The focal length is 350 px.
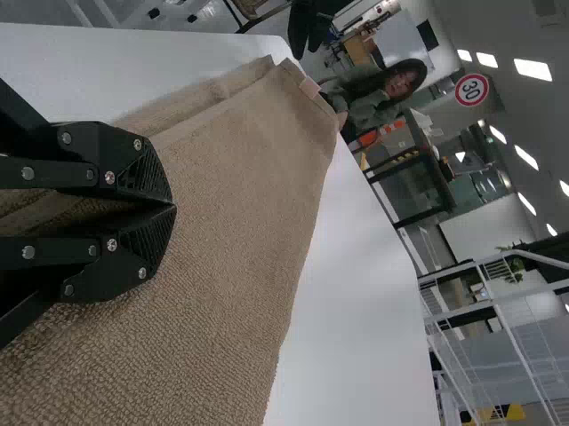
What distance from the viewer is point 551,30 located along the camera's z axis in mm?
3655

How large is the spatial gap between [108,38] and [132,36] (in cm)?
2.8

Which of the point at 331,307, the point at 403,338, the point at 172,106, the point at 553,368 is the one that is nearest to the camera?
the point at 172,106

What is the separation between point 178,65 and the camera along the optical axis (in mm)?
297

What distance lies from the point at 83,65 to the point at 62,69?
1.6 cm

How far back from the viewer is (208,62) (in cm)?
34.7

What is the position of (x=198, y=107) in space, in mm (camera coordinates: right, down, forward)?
(-77, -88, 298)

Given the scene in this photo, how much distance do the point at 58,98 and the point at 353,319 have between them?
1.042ft

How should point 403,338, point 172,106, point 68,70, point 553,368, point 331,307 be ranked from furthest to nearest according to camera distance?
1. point 553,368
2. point 403,338
3. point 331,307
4. point 172,106
5. point 68,70

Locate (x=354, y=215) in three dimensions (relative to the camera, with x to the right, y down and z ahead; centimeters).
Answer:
(10.0, 0.7, 53.6)

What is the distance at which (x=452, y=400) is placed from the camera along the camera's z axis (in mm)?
1830

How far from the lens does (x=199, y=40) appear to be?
352mm

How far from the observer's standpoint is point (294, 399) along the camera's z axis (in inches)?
9.26

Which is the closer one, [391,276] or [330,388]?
[330,388]

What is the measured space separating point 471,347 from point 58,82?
2656 mm

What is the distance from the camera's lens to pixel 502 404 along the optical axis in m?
1.982

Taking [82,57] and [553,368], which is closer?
[82,57]

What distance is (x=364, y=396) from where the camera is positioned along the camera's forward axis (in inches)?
12.39

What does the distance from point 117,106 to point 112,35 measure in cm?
6.4

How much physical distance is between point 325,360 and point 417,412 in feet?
0.645

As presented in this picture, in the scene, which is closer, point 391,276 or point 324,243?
point 324,243

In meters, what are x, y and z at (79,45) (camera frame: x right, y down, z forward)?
(-0.128, -0.102, 0.212)

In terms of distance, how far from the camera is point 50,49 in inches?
7.63
